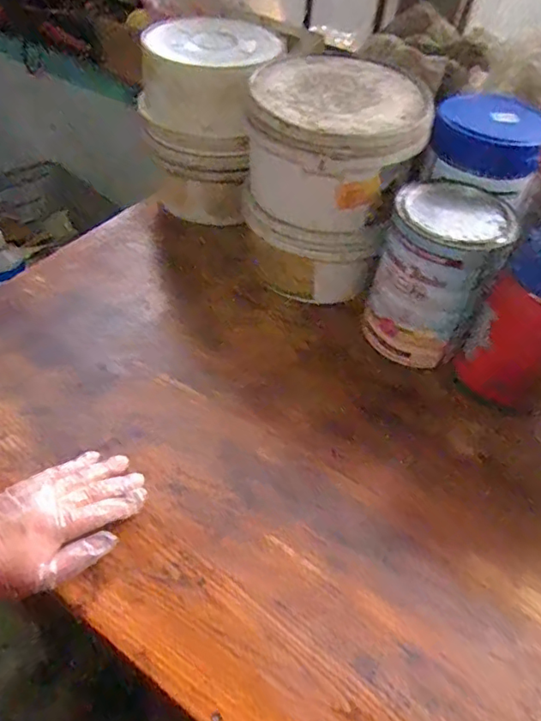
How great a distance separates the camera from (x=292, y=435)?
1.897ft

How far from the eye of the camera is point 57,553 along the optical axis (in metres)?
0.442

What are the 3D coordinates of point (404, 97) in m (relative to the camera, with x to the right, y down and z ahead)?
(0.145, -0.287, 0.581)

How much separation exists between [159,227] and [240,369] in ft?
0.899

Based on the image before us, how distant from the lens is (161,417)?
567 millimetres

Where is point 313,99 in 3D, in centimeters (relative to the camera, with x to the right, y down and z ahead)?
(4.6, -28.3, 57.7)

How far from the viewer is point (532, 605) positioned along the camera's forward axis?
1.543ft

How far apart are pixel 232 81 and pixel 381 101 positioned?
194mm

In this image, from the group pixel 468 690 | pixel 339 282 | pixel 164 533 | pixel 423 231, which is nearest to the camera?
pixel 468 690

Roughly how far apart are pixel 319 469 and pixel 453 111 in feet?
1.384

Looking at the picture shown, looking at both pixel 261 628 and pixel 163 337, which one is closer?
pixel 261 628

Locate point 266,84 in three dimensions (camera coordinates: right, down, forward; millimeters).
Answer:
(-5, -302, 583)

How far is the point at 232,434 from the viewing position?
1.861ft

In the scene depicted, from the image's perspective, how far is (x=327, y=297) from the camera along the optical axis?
0.696 metres

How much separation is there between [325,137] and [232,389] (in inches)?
11.06

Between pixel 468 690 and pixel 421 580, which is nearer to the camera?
pixel 468 690

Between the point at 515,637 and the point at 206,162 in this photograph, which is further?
the point at 206,162

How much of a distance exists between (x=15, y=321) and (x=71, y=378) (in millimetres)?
114

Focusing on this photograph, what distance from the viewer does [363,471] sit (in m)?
0.562

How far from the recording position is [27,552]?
1.410 feet

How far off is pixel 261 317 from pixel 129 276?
183 mm

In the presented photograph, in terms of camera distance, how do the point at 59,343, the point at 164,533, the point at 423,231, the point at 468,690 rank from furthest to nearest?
1. the point at 59,343
2. the point at 423,231
3. the point at 164,533
4. the point at 468,690

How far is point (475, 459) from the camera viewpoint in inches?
23.17
